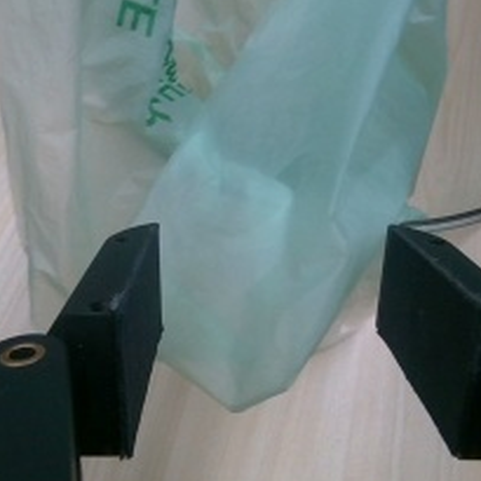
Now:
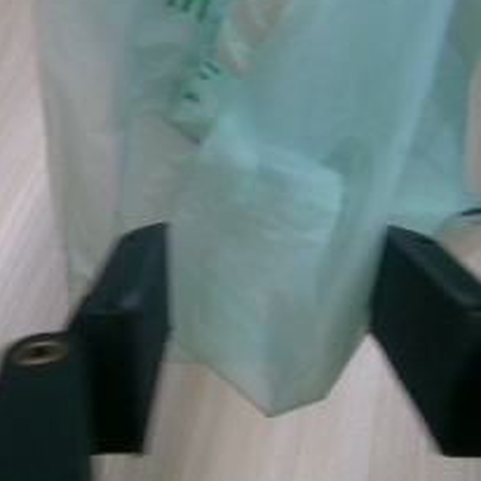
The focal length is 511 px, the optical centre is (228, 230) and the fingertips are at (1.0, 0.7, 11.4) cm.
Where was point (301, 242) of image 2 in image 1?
[257, 250]
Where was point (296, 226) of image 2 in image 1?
[253, 235]
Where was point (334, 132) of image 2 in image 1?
[289, 150]
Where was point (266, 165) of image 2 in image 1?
[226, 179]
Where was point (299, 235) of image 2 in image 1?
[255, 243]
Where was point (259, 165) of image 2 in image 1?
[220, 178]
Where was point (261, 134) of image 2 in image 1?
[223, 151]
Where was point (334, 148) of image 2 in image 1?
[288, 165]
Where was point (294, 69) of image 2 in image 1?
[256, 93]
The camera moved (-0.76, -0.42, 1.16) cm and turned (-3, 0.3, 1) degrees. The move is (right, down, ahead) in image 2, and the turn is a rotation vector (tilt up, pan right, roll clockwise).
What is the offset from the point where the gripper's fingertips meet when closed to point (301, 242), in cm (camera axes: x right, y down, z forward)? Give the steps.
Match in image 1: (257, 250)
Lens distortion: small
Corrected for the turn = (257, 250) rotated by (3, -0.3, -1) degrees = (254, 223)
Parallax in x = 254 - 301 = -47 px
Pixels from centre = 254 - 228 = 26 px
Depth = (focal length · move right - pixels from centre · move ahead) / parallax = (511 · (-0.76) - 26 · 1.16) / (-47) = (-388.36 - 30.16) / (-47) = -418.52 / (-47) = 8.9 cm
Right of the camera = (x - centre x) · depth / focal length = (301 - 228) · 8.9 / 511 = 1.3 cm
Down from the camera = (y - centre y) · depth / focal length = (242 - 230) · 8.9 / 511 = 0.2 cm
From the fingertips = (right, down, depth) - fingertips = (1.3, 0.2, 8.9) - (1.0, 0.7, 11.4) = (0.3, -0.5, -2.5) cm
Would closing now pinch that exact spot? maybe
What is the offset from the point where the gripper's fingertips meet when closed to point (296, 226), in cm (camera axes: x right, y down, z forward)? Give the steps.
Match in image 1: (253, 235)
Lens distortion: small
Corrected for the turn = (253, 235) rotated by (3, -0.3, -1) degrees = (250, 208)
Parallax in x = 250 - 296 = -46 px
Pixels from centre = 250 - 228 = 22 px
Depth = (focal length · move right - pixels from centre · move ahead) / parallax = (511 · (-0.76) - 22 · 1.16) / (-46) = (-388.36 - 25.52) / (-46) = -413.88 / (-46) = 9.0 cm
Right of the camera = (x - centre x) · depth / focal length = (296 - 228) · 9.0 / 511 = 1.2 cm
Down from the camera = (y - centre y) · depth / focal length = (226 - 230) · 9.0 / 511 = -0.1 cm
From the fingertips = (right, down, depth) - fingertips = (1.2, -0.1, 9.0) - (1.0, 0.7, 11.4) = (0.2, -0.8, -2.4) cm
Would closing now pinch that exact spot? maybe
